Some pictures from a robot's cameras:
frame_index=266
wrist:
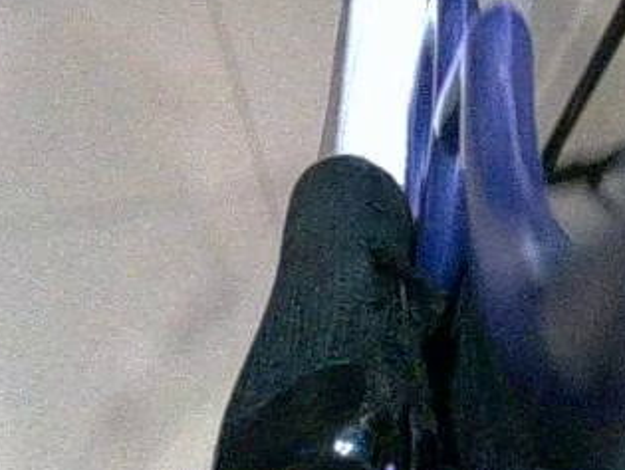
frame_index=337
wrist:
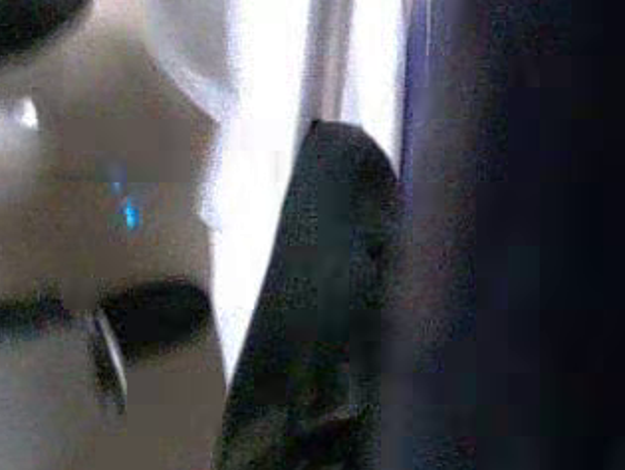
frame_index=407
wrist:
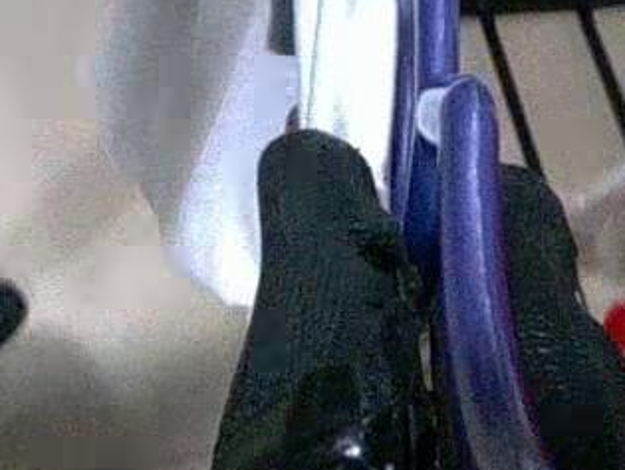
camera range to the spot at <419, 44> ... 9.8 centimetres.
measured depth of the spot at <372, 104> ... 10.8 centimetres.
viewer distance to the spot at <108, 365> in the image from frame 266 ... 91.0 centimetres.
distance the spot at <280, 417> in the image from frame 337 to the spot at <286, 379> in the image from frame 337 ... 0.3 centimetres.
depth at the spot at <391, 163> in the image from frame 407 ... 10.3 centimetres.
